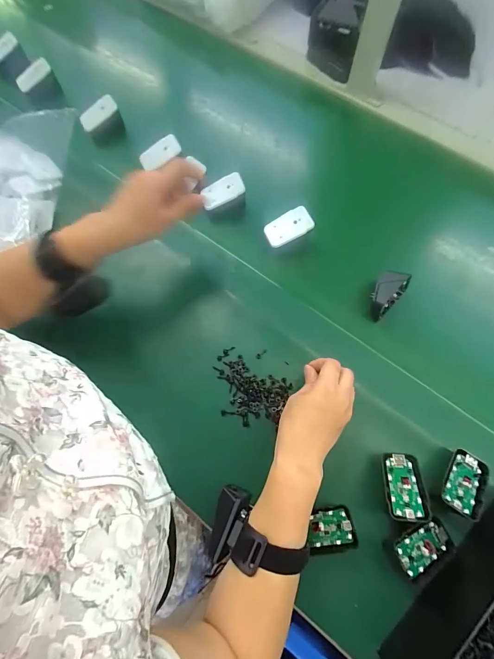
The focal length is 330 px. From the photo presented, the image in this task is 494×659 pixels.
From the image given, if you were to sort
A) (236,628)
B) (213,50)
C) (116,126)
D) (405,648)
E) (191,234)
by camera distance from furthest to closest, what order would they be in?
(213,50) > (116,126) > (191,234) > (405,648) > (236,628)

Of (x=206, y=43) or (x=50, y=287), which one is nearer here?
(x=50, y=287)

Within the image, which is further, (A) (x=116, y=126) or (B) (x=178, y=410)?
(A) (x=116, y=126)

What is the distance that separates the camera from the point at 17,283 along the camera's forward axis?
1.172 feet

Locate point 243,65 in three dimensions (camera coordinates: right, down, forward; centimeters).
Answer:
(-0.8, -50.7, 63.8)

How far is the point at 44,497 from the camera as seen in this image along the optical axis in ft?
0.66

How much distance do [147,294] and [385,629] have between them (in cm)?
48.0

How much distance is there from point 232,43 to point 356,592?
0.89 metres

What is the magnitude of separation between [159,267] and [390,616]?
0.50 m

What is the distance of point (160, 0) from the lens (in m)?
0.63

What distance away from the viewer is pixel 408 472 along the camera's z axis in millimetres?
379

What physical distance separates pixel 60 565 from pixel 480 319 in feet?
2.37

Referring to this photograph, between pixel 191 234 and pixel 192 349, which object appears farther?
pixel 191 234

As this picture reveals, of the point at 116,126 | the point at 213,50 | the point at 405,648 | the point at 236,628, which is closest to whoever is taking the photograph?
the point at 236,628

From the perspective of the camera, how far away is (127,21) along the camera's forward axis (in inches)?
27.00

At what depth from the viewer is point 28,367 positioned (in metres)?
0.27

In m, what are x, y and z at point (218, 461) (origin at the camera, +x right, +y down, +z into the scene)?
(-0.037, 0.167, 0.420)

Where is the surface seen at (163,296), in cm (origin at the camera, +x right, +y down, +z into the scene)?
(-11.9, -4.7, 47.5)

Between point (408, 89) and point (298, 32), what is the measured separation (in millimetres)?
234

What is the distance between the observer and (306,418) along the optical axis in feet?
1.08

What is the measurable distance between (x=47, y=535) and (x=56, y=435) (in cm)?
7.4

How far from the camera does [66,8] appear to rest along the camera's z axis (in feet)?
2.35

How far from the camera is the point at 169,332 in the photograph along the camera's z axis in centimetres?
45.5
